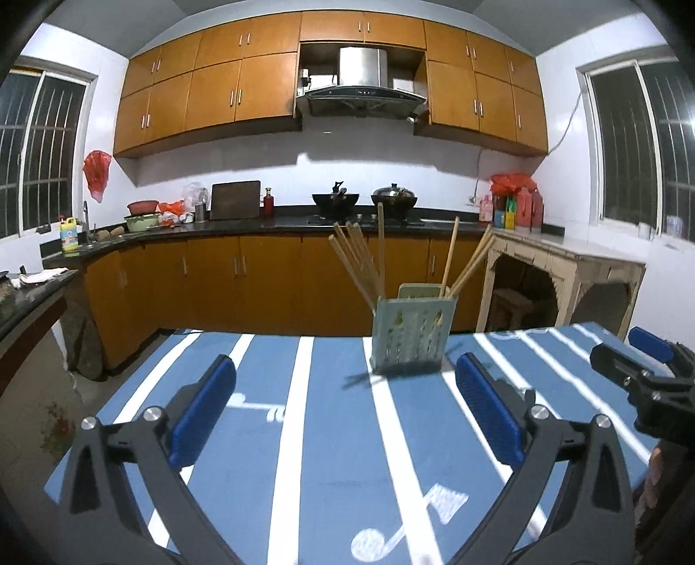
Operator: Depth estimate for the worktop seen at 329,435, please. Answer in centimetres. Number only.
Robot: 31.2
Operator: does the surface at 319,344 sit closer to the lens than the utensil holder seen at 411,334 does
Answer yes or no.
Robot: no
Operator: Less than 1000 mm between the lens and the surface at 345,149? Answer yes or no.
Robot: no
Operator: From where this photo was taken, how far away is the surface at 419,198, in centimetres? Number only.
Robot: 202.4
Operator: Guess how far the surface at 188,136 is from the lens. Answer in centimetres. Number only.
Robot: 154.2
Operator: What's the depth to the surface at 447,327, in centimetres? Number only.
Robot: 43.1
